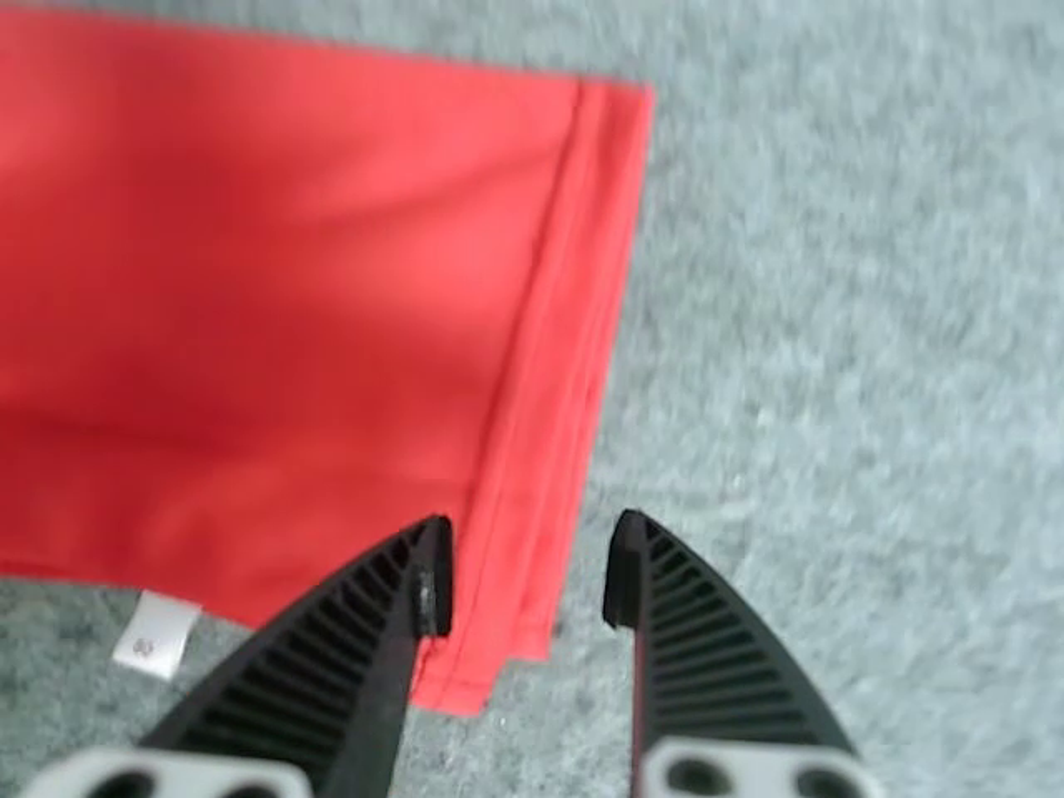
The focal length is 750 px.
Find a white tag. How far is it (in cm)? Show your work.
Pixel: (152, 632)
Endpoints: (140, 671), (171, 599)
Size in pixels = sqrt((171 - 140)**2 + (671 - 599)**2) = 78 px
Physical size ~ 1.9 cm
Depth = focal length * physical size / size in pixels = 750 * 1.9 / 78 = 18.3 cm
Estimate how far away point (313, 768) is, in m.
0.077
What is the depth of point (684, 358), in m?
0.192
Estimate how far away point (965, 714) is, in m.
0.186
